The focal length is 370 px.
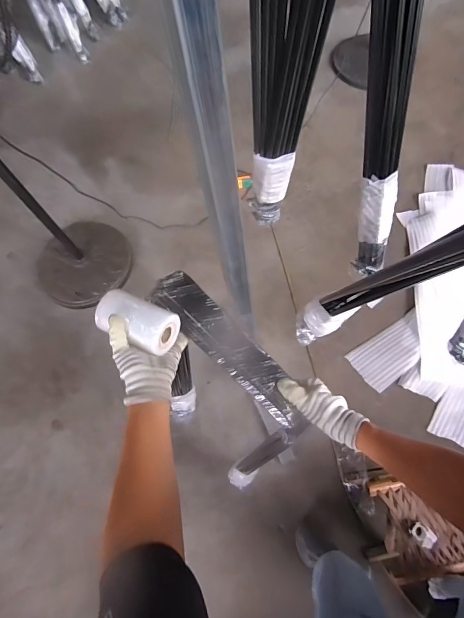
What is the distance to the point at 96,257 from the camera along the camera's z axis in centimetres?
153.7

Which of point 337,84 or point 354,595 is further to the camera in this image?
point 337,84

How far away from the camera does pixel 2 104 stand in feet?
6.88

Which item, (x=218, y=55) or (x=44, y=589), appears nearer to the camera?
(x=218, y=55)

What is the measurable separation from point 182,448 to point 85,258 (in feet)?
2.88

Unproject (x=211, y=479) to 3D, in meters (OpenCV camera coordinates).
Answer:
(-0.072, 0.589, 1.234)

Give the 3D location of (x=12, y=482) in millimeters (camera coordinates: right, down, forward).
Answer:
(-769, 610, 1250)

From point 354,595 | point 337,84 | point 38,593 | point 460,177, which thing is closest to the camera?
point 354,595

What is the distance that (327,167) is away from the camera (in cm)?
175.4

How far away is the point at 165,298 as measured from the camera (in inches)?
23.26

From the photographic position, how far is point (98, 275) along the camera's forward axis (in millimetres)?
1520

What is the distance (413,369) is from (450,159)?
44.74 inches

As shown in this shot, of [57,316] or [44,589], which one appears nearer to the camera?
[44,589]

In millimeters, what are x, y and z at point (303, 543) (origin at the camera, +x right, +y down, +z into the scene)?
(221, 726, 1106)

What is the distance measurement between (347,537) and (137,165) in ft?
6.00

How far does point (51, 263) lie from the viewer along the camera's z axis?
1586 mm

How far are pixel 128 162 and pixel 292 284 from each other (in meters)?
1.06

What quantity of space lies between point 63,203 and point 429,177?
5.774 feet

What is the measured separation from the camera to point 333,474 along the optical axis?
1.18 m

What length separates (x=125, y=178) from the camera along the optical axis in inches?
73.62

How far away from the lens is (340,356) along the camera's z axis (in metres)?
1.37

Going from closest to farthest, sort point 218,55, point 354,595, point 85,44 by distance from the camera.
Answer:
point 218,55, point 354,595, point 85,44

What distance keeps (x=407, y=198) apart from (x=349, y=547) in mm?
1373
